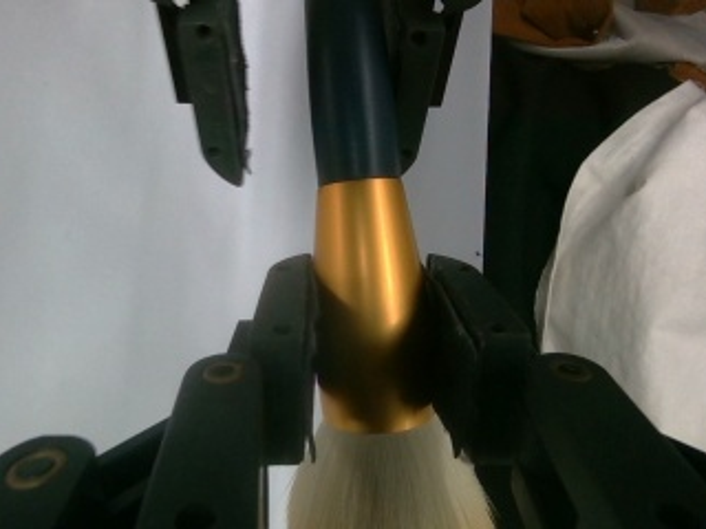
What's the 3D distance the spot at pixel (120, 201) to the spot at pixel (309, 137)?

8 centimetres

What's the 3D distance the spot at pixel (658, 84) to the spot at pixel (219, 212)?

28 centimetres

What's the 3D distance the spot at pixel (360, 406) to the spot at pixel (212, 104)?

7 centimetres

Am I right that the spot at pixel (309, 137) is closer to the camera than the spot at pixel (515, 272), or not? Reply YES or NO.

YES

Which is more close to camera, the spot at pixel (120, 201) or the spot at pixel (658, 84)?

The spot at pixel (120, 201)

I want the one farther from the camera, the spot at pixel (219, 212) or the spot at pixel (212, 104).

The spot at pixel (219, 212)

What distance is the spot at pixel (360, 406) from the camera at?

8 centimetres

